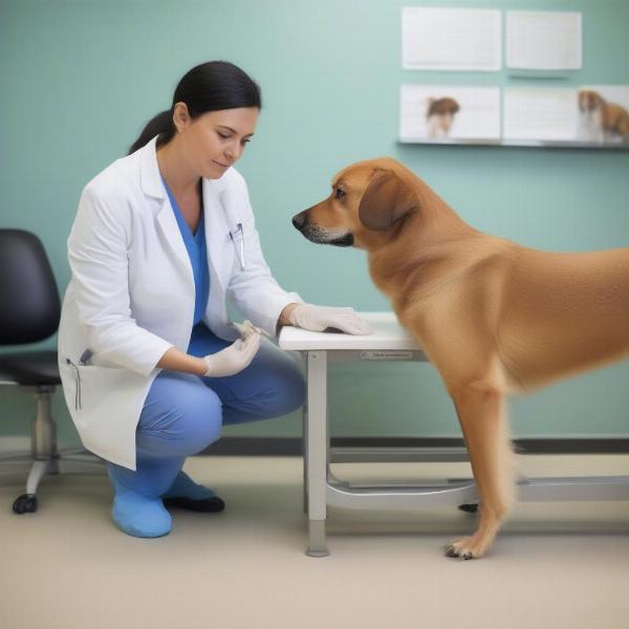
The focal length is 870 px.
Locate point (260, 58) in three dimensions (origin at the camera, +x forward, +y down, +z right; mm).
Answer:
(2855, -840, -177)

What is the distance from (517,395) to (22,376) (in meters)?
1.37

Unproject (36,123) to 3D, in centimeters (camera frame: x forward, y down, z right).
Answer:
(287, -63, -92)

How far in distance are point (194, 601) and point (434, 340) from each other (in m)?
0.75

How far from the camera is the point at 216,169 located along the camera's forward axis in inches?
82.0

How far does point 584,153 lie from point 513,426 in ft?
3.13

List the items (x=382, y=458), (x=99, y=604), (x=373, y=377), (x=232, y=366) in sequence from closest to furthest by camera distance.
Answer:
(x=99, y=604) < (x=232, y=366) < (x=382, y=458) < (x=373, y=377)

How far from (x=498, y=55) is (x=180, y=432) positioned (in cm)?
164

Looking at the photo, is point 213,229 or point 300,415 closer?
point 213,229

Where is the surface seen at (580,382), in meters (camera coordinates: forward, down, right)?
(3.01, 0.23, 0.92)

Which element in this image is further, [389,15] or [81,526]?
[389,15]

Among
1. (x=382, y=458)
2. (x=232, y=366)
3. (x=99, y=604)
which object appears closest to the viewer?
(x=99, y=604)

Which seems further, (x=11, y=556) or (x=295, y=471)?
(x=295, y=471)

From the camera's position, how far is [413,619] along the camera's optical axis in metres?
1.67

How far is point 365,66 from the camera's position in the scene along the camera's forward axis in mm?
2859

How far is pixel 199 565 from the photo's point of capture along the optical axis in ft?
6.46

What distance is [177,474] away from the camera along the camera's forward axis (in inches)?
93.4

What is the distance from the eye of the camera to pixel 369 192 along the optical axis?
79.4 inches

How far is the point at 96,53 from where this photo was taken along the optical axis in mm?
2844

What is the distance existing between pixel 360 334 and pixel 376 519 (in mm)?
590

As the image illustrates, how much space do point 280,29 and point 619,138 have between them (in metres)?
1.17

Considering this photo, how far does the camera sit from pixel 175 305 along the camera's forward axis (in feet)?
7.08

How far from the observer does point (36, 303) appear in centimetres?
272
